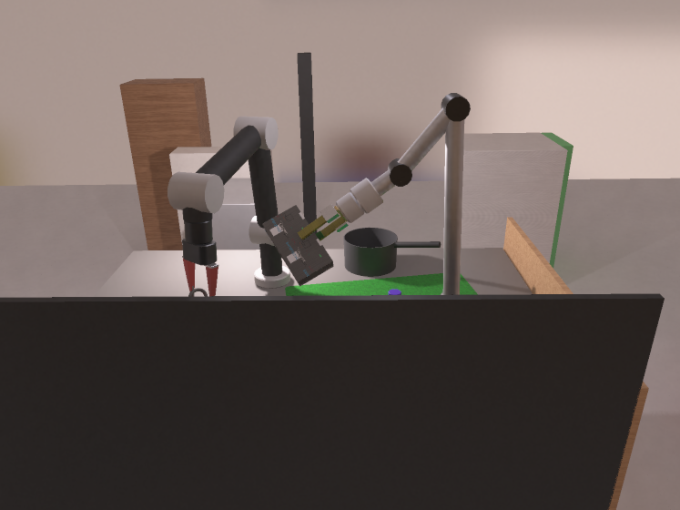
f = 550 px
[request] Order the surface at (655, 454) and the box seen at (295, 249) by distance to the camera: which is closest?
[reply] The box seen at (295, 249), I think.
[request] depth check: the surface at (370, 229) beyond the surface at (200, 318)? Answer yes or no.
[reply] yes
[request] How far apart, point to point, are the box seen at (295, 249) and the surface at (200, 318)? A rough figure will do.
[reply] Around 0.3 m, point to point.
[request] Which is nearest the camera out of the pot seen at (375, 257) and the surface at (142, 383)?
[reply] The surface at (142, 383) is nearer.
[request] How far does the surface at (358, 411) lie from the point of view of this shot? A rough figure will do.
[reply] 1.2 m from the camera.
